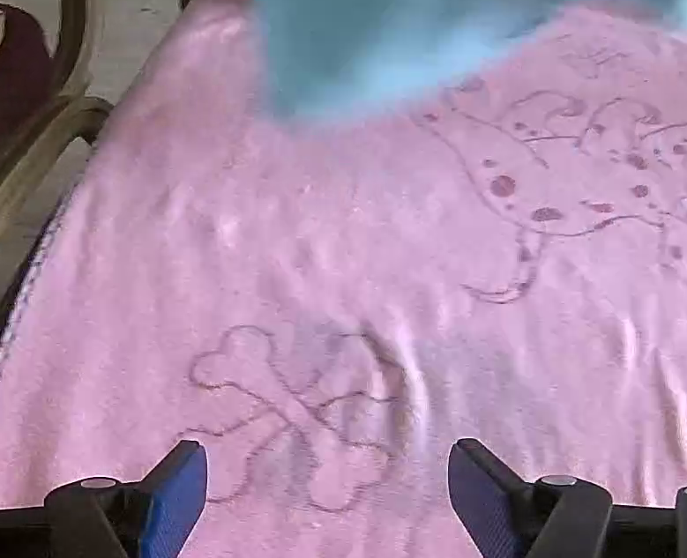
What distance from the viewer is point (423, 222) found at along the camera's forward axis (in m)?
0.30

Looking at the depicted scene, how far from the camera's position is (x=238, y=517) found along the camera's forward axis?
21.4 centimetres

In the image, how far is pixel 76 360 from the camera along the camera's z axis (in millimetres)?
250

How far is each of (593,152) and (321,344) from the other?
19.6cm

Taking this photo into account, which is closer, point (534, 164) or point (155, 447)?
point (155, 447)

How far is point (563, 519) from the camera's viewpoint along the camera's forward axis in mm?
86

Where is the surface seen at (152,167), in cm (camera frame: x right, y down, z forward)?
(-9.8, -5.8, 32.3)

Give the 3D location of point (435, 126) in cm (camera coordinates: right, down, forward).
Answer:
(5.0, -8.4, 35.2)

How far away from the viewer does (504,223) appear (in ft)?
1.00

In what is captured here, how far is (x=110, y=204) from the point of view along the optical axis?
30.5 centimetres

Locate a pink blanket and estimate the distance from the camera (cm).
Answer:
[502, 294], 27.9 cm

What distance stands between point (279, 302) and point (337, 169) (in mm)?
88

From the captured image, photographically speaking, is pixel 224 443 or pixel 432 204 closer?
pixel 224 443

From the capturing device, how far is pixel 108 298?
271mm

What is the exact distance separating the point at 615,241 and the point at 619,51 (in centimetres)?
20.2

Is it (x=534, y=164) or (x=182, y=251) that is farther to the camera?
(x=534, y=164)

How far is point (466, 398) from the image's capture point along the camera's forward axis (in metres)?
0.25

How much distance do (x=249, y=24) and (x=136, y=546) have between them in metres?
0.39
